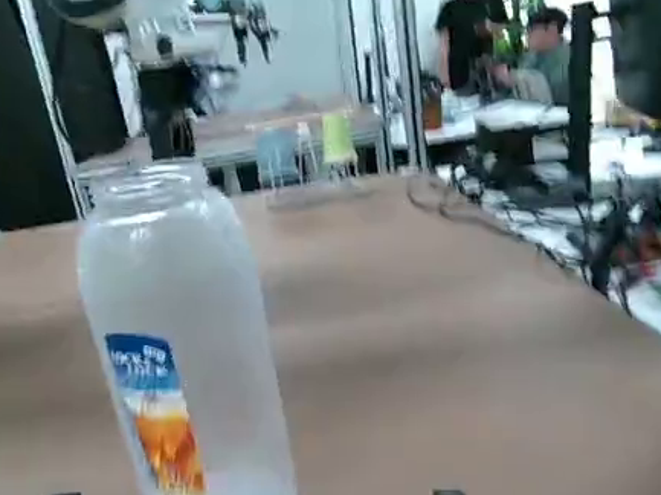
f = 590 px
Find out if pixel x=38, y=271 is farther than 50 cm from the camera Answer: Yes.
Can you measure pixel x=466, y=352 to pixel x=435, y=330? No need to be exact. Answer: About 6 cm.
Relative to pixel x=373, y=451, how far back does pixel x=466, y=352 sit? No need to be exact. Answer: About 14 cm.
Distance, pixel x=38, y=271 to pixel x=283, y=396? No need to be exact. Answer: About 71 cm.
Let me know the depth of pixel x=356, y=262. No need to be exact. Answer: About 89 cm.
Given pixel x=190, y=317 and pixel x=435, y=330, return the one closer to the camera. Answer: Pixel x=190, y=317.
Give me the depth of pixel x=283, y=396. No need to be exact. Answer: About 53 cm.
